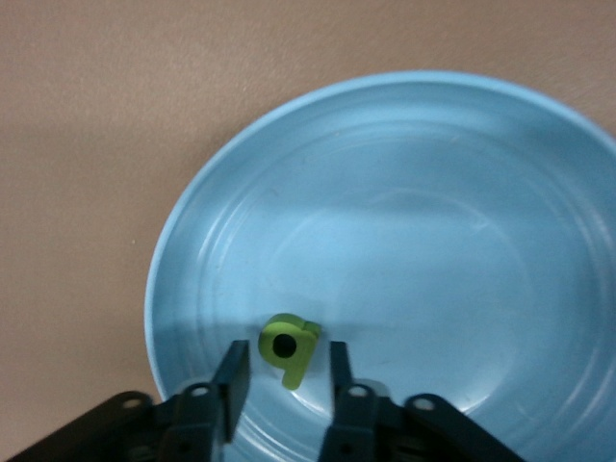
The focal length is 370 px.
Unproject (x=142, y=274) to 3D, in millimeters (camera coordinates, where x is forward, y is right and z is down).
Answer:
(171, -77, 18)

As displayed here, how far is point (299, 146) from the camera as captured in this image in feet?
0.461

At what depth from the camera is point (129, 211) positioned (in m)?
0.163

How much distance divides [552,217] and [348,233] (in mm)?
79

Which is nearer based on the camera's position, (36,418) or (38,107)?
(38,107)

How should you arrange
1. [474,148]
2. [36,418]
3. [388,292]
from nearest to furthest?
1. [474,148]
2. [388,292]
3. [36,418]

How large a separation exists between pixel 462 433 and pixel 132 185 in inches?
5.96

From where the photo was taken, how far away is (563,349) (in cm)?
15.8

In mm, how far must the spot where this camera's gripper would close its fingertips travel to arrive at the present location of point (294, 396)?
18

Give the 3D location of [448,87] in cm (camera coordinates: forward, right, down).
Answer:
(11.8, 4.4, -4.7)

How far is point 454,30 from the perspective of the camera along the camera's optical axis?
136 mm

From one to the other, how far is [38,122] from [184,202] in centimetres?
8.3

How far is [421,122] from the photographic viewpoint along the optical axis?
0.135 m

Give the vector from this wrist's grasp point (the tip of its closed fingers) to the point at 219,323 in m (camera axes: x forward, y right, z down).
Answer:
(0.001, -0.030, -0.023)

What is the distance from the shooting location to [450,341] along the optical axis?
16.3 centimetres

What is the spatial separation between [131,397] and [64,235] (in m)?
0.096

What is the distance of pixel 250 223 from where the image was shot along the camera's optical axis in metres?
0.153

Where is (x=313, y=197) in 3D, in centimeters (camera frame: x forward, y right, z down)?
(15.1, 0.1, -1.5)

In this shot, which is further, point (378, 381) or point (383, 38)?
point (378, 381)

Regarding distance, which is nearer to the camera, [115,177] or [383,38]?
[383,38]

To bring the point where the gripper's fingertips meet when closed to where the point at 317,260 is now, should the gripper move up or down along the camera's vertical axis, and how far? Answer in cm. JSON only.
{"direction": "up", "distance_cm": 5.2}

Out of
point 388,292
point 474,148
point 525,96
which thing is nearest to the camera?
point 525,96

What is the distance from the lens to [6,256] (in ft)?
0.569

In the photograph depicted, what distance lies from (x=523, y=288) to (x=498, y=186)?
0.046 m

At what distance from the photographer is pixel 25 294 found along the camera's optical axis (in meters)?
0.178

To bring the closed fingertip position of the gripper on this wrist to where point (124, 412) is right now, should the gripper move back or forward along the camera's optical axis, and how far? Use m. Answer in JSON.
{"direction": "back", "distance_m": 0.059}

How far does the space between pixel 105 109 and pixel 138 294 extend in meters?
0.082
